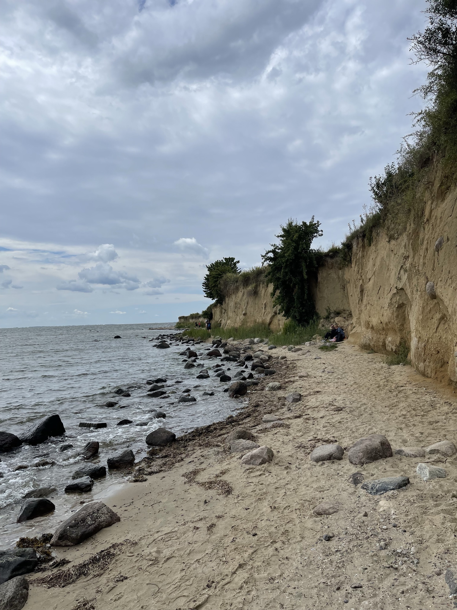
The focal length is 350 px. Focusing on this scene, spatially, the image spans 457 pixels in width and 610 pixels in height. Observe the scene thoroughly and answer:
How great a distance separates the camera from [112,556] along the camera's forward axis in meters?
3.33

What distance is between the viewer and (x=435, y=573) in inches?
92.5

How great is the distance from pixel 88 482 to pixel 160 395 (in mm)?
6338

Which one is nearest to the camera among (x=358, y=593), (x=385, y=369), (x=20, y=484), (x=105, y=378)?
(x=358, y=593)

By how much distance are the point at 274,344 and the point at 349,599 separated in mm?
18650

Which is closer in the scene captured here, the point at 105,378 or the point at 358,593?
the point at 358,593

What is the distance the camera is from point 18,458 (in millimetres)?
6473

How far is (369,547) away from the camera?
9.04ft

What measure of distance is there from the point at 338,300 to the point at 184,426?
1517cm

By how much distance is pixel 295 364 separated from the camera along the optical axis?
45.6 feet

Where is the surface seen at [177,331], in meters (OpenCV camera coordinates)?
(-9.42, 4.80, 63.91)

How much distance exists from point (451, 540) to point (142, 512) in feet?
10.6

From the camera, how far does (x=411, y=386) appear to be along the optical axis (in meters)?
7.66

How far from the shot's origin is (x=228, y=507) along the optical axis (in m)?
3.89

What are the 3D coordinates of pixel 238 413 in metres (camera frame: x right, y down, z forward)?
(0.24, 2.60, 8.38)

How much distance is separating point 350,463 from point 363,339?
33.7 ft

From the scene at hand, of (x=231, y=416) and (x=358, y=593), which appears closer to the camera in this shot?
(x=358, y=593)

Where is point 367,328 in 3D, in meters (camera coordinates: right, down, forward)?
(5.41, 0.93, 13.59)

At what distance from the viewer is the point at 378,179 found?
12.8 metres

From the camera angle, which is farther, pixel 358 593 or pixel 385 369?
pixel 385 369

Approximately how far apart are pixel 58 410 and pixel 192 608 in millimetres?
8909

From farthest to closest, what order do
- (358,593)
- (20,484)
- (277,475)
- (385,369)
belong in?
(385,369)
(20,484)
(277,475)
(358,593)

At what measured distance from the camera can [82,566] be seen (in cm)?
326
